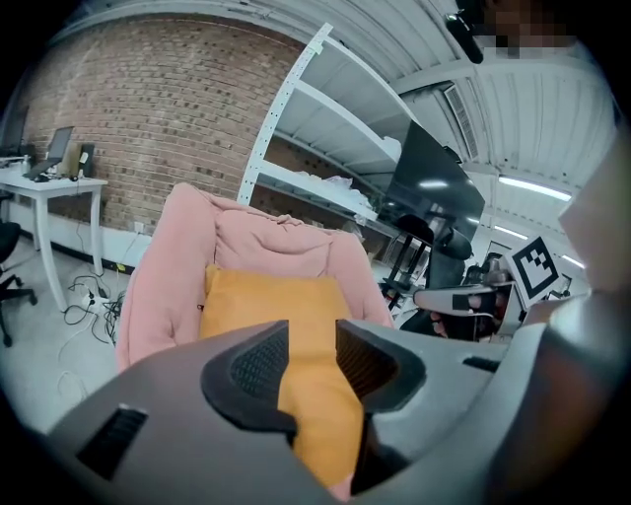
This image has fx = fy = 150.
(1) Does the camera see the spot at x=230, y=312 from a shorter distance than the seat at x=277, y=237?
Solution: yep
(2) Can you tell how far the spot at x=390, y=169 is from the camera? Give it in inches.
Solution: approximately 38 inches
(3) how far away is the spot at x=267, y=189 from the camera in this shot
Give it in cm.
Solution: approximately 115 centimetres
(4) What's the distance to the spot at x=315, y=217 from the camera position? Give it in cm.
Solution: approximately 143 centimetres
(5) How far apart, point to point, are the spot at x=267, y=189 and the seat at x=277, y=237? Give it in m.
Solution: approximately 0.92 metres
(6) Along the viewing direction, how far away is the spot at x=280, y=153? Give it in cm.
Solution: approximately 107 centimetres
